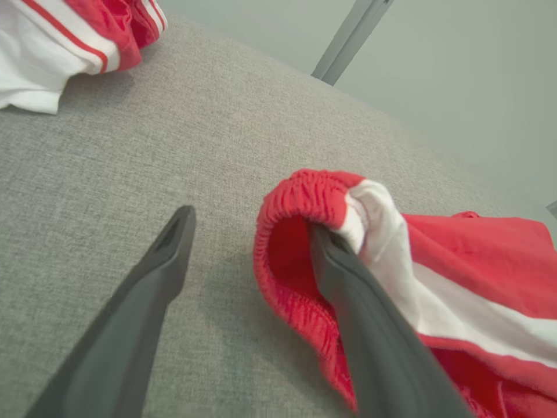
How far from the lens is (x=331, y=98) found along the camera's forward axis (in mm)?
327

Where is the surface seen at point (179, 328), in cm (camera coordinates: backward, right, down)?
(-11.0, -3.9, 4.8)

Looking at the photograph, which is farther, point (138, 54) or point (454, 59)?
point (454, 59)

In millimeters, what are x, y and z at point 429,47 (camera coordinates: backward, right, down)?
(-682, 351, -378)

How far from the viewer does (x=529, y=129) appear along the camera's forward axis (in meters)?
0.910

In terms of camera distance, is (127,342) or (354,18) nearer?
(127,342)

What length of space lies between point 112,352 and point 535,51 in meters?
1.022

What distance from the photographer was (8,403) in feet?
0.240

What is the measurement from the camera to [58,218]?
105mm

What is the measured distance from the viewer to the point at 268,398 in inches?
4.50

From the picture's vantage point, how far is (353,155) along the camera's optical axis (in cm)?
25.7

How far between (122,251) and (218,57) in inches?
8.25

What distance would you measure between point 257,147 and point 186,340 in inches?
5.15

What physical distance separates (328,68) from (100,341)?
75.1 centimetres

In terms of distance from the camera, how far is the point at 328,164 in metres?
0.229

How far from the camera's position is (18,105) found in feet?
0.378

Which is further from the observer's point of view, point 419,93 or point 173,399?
point 419,93
